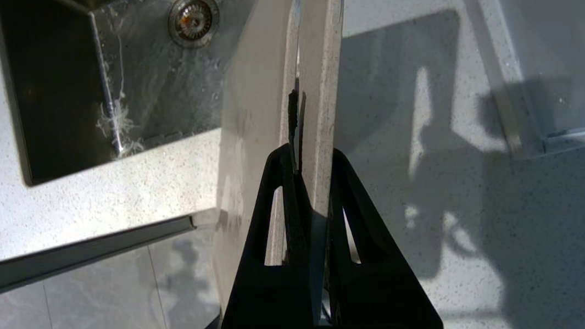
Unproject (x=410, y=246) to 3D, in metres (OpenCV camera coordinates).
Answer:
(0.131, 0.091, 0.401)

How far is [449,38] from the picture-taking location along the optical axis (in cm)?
40.7

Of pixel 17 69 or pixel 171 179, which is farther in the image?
pixel 17 69

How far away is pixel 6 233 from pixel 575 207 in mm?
754

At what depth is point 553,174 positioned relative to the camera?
14.79 inches

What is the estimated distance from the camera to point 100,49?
82.8 centimetres

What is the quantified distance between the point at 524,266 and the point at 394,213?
139 mm

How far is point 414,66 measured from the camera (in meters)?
0.415

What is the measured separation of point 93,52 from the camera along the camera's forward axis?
2.706 feet

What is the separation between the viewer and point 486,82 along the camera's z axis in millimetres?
393

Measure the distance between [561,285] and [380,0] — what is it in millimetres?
363

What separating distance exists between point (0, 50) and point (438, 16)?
2.391 feet

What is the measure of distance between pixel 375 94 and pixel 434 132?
79mm

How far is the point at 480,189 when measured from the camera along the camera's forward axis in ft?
1.279

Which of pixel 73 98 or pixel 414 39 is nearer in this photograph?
pixel 414 39

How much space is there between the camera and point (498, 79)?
0.373 m

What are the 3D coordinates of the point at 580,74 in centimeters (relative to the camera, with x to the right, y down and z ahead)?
(26.6, -8.3, 34.0)

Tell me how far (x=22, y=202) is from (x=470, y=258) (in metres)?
0.624

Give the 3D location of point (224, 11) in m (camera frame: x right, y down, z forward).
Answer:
(-0.146, -0.326, 0.749)

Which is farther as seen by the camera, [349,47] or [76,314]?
[76,314]

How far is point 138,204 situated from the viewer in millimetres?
466

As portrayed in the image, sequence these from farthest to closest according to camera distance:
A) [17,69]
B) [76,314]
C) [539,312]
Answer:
[76,314], [17,69], [539,312]

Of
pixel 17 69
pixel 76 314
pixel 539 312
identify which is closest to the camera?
pixel 539 312
